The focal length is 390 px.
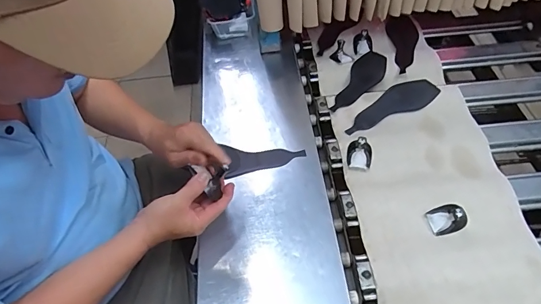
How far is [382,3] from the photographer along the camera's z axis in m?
0.891

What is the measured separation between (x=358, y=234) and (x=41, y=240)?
49.5 centimetres

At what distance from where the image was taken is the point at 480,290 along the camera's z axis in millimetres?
613

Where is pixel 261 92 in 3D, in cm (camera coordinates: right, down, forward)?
(-2.1, -13.7, 89.3)

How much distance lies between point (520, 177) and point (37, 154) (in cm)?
82.6

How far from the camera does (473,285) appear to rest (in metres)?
0.616

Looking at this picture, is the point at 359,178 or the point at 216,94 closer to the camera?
the point at 359,178

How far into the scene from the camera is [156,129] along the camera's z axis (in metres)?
0.663

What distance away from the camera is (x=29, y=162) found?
48.4cm

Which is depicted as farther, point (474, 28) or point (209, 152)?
point (474, 28)

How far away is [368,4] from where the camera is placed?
0.890 metres

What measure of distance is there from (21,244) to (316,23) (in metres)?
0.723

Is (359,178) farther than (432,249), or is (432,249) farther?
(359,178)

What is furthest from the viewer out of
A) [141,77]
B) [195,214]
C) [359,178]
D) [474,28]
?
[141,77]

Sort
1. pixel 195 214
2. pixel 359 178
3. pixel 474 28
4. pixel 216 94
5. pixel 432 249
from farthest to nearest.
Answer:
pixel 474 28 > pixel 216 94 > pixel 359 178 > pixel 432 249 > pixel 195 214

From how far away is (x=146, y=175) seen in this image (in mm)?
830

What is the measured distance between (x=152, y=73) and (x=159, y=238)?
5.909 feet

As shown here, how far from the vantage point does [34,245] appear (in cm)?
49.6

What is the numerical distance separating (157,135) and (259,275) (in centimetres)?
28.4

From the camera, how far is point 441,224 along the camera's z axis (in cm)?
68.3

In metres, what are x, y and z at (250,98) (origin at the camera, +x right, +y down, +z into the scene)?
(-0.045, -0.122, 0.878)

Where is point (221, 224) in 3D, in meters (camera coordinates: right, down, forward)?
(-0.086, 0.129, 0.686)

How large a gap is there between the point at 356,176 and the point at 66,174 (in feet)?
1.664
